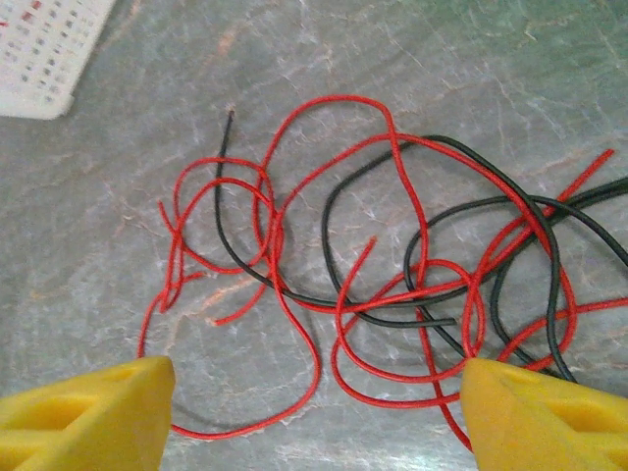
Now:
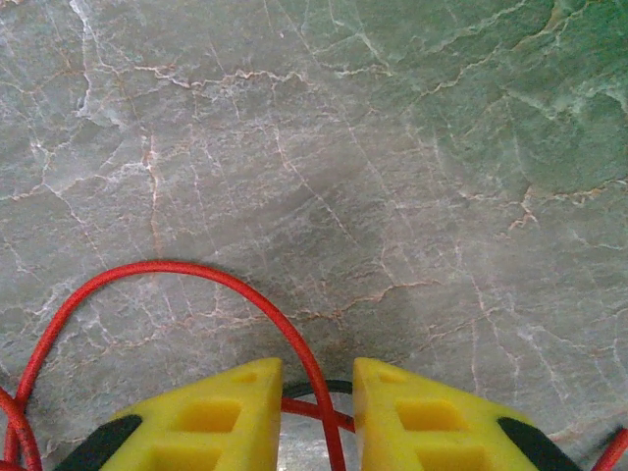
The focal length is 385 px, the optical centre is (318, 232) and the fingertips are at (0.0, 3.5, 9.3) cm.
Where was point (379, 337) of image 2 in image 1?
[442, 118]
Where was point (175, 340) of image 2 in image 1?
[336, 136]
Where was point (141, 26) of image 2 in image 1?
out of view
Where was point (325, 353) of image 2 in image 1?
[412, 131]
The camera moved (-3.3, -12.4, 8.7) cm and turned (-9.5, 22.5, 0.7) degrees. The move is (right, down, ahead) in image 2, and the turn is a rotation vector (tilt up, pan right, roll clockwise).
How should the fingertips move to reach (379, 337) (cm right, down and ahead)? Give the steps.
In image 1: (442, 118)
Lens distortion: small
With the camera's turn undone = (442, 118) rotated by (9.5, -22.5, -0.7) degrees = (287, 50)
Disparity in y = 50 − 337 = -287 px
Pixels from centre = 50 − 232 = -182 px
Depth = (focal length × move down − pixels from centre × move ahead) / disparity = (385 × (-12.4) − (-182) × 8.7) / (-287) = (-4774 − (-1583.4)) / (-287) = -3190.6 / (-287) = 11.1 cm
Right of the camera = (x − centre x) × depth / focal length = (379 − 318) × 11.1 / 385 = 1.8 cm
Down from the camera = (y − centre y) × depth / focal length = (337 − 232) × 11.1 / 385 = 3.0 cm
Offset = (right, down, depth) − fingertips = (1.8, 3.0, 11.1) − (0.0, 3.5, 9.3) = (1.8, -0.5, 1.8) cm
Between the fingers? no
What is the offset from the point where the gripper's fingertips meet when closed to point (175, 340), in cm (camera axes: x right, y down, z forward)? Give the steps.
In image 1: (336, 136)
Lens distortion: small
With the camera's turn undone = (336, 136) rotated by (9.5, -22.5, -0.7) degrees = (173, 56)
Disparity in y = 56 − 340 = -284 px
Pixels from centre = 56 − 232 = -176 px
Depth = (focal length × move down − pixels from centre × move ahead) / disparity = (385 × (-12.4) − (-176) × 8.7) / (-284) = (-4774 − (-1531.2)) / (-284) = -3242.8 / (-284) = 11.4 cm
Right of the camera = (x − centre x) × depth / focal length = (175 − 318) × 11.4 / 385 = -4.2 cm
Down from the camera = (y − centre y) × depth / focal length = (340 − 232) × 11.4 / 385 = 3.2 cm
Offset = (right, down, depth) − fingertips = (-4.2, 3.2, 11.4) − (0.0, 3.5, 9.3) = (-4.2, -0.3, 2.1) cm
Between the fingers? no
